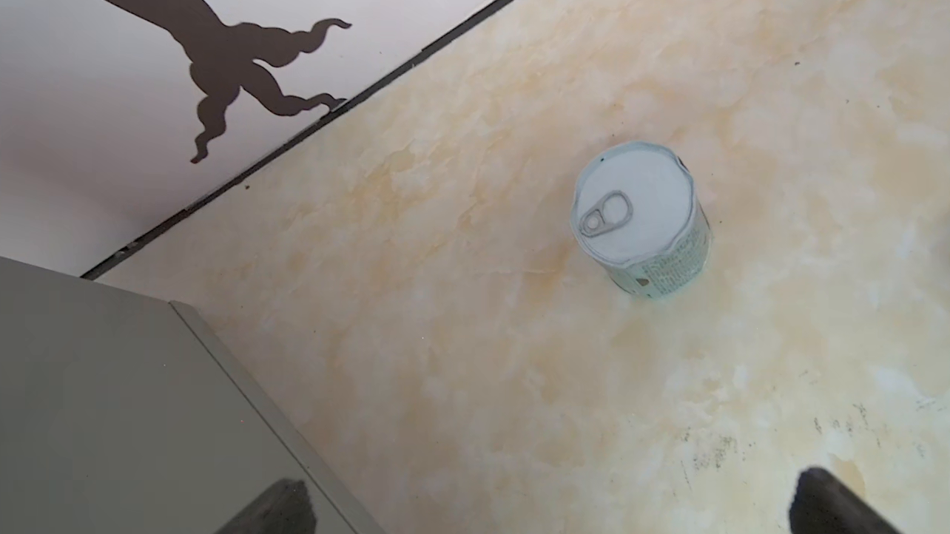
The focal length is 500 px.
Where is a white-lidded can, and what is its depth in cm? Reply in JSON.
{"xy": [636, 214], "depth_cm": 28.2}
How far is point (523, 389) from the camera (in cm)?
33.5
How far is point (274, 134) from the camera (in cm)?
58.8
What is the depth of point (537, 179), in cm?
39.7
